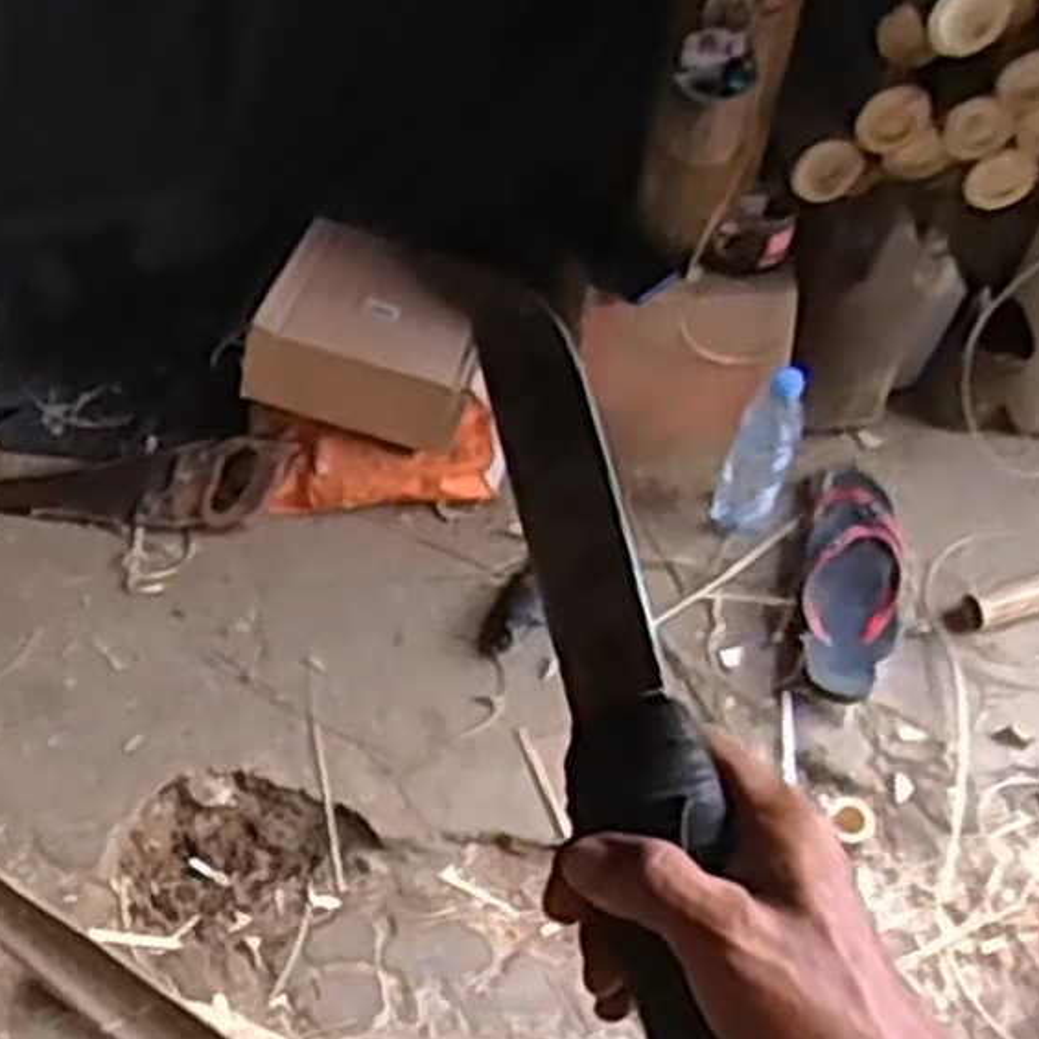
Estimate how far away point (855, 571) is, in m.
1.671
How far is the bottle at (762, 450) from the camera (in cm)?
171.4
